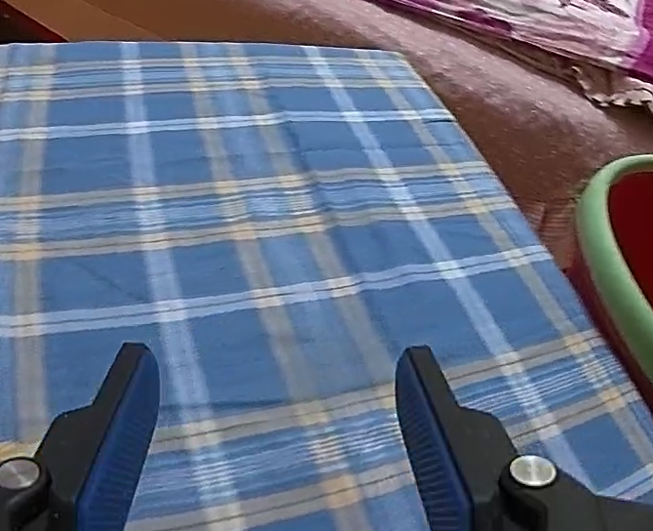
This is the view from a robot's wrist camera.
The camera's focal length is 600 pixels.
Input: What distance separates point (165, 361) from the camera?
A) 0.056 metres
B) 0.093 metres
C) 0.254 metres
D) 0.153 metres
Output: C)
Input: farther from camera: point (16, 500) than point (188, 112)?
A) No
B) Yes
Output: A)
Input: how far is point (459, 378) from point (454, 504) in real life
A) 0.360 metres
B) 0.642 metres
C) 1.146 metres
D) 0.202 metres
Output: D)
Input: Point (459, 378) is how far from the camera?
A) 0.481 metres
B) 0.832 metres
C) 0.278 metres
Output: C)
